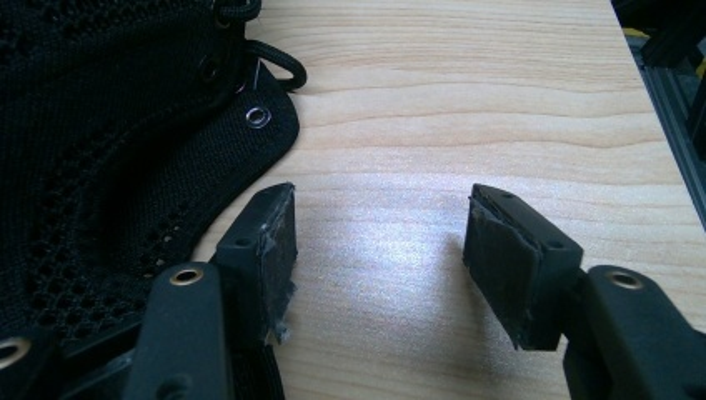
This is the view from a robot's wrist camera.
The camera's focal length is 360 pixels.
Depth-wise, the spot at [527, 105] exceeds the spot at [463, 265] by 2.8 centimetres.
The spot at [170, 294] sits 6.0 centimetres from the camera.
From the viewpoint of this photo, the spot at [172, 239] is 11.3 centimetres away.
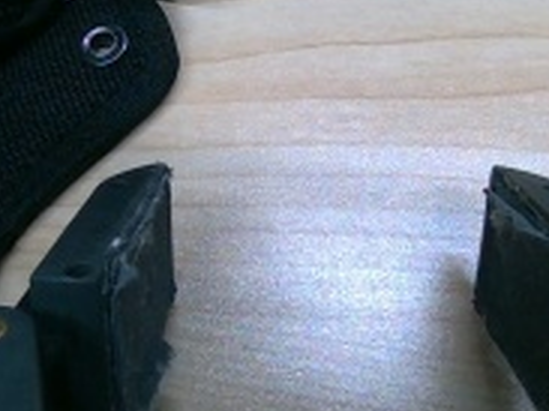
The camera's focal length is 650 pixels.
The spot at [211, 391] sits 10.9 centimetres from the camera.
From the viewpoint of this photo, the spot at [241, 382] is 11.0 centimetres away.
